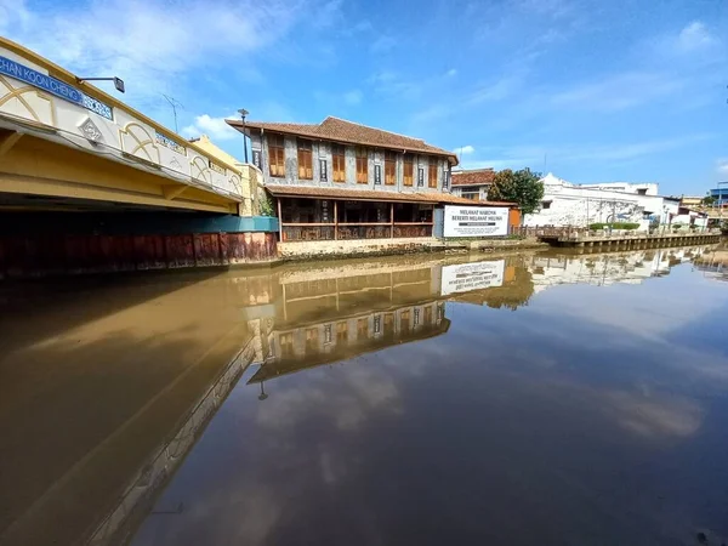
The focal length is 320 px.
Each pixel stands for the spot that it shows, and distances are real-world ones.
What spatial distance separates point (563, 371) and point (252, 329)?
593cm

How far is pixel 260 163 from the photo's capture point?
59.5ft

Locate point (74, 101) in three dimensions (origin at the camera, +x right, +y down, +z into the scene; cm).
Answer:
(-443, -263, 497)

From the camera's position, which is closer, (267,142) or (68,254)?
(68,254)

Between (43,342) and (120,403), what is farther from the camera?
(43,342)

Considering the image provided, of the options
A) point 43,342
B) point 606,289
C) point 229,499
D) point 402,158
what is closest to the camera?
point 229,499

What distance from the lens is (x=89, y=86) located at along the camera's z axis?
5.26m

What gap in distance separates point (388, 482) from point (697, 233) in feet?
167

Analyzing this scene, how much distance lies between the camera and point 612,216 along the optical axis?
1422 inches

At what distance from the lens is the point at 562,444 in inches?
133

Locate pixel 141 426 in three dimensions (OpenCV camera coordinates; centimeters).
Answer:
(-255, 176, 371)

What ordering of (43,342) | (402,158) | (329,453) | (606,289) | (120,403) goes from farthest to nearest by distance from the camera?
1. (402,158)
2. (606,289)
3. (43,342)
4. (120,403)
5. (329,453)

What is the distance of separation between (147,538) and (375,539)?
1.67 m

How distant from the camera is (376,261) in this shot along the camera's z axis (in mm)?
18078

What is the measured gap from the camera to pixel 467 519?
2506 millimetres

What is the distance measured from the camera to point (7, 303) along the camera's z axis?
9.07 m

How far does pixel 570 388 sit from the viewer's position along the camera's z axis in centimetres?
450

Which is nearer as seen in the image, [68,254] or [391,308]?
[391,308]

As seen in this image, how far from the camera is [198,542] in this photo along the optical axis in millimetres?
2342

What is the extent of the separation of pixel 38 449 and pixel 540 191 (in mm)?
32112

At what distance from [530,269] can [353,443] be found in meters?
14.7

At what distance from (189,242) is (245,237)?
2.31 meters

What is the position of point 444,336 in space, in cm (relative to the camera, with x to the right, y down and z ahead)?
(163, 129, 656)
